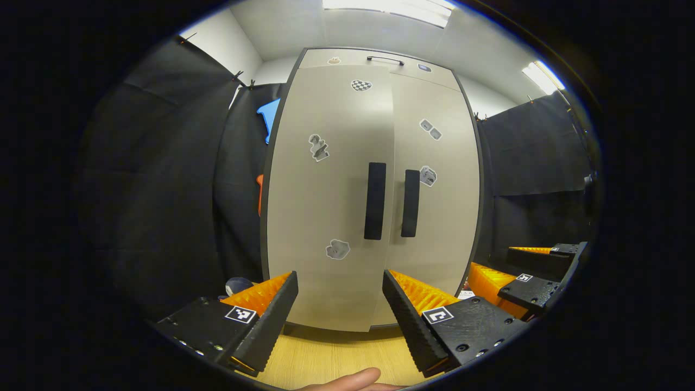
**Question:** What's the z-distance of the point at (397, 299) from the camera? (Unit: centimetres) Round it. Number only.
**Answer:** 11

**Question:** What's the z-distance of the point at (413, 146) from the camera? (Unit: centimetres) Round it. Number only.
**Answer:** 37

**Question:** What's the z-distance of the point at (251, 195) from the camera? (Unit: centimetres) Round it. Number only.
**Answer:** 92

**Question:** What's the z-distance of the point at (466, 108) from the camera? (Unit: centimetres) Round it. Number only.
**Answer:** 37

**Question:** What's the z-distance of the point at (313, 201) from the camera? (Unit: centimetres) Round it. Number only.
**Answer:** 33

